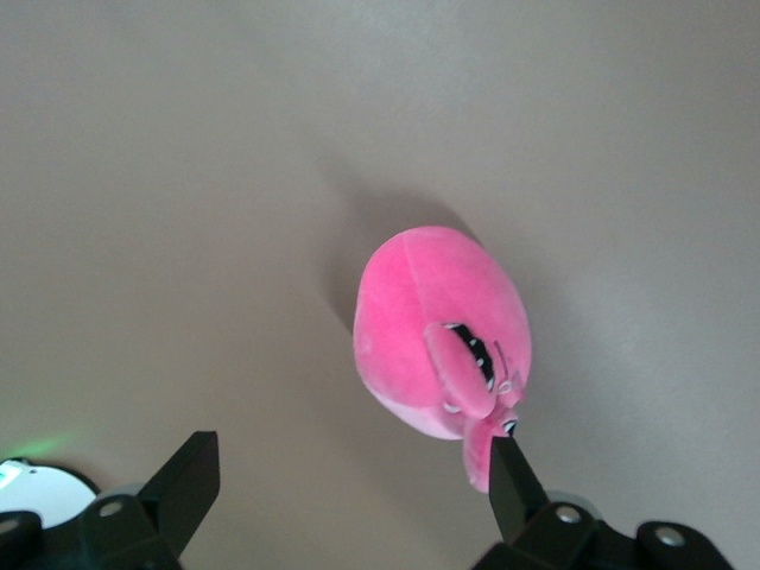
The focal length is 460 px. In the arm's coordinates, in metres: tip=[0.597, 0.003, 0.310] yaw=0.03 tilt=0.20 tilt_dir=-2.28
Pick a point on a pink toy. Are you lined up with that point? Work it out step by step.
Pink toy: at (442, 333)
Where the gripper would land: (402, 317)
Error right in the image ≈ 0.029 m
Error up in the image ≈ 0.004 m
Image right, in the arm's axes = (cos(yaw), sin(yaw)) = (cos(0.03), sin(0.03)) = (1.000, 0.030)
Image up, in the arm's axes = (-sin(yaw), cos(yaw)) = (-0.030, 1.000)
Move = error right × image right + error up × image up = 0.029 × (1.000, 0.030) + 0.004 × (-0.030, 1.000) = (0.029, 0.005) m
Target = tip + move = (0.597, 0.003) + (0.029, 0.005) = (0.626, 0.008) m
Distance to move = √(0.029² + 0.005²) = 0.029 m
Lined up (within 0.02 m)? 0.029 ≥ 0.02, so no
